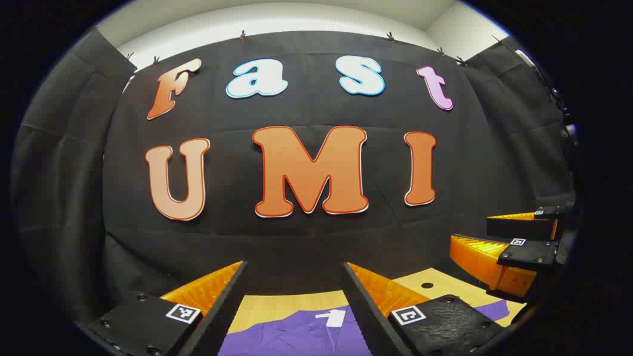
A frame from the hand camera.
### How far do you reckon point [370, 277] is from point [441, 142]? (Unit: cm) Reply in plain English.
A straight line from point [370, 277] to point [441, 142] would be 78.9 centimetres long.

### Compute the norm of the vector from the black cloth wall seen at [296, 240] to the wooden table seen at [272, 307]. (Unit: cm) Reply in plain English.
The distance separating the black cloth wall seen at [296, 240] and the wooden table seen at [272, 307] is roughly 33.5 centimetres.

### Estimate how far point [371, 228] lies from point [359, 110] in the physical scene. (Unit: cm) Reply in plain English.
The distance separating point [359, 110] and point [371, 228] is roughly 48.4 centimetres.

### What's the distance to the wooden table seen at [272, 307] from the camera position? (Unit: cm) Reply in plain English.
The distance from the camera to the wooden table seen at [272, 307] is 56.2 centimetres.

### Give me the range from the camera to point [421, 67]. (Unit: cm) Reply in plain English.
The picture puts point [421, 67] at a depth of 67.9 centimetres.

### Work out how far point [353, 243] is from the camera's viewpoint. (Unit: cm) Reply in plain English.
From where the picture was taken, point [353, 243] is about 65.1 centimetres away.

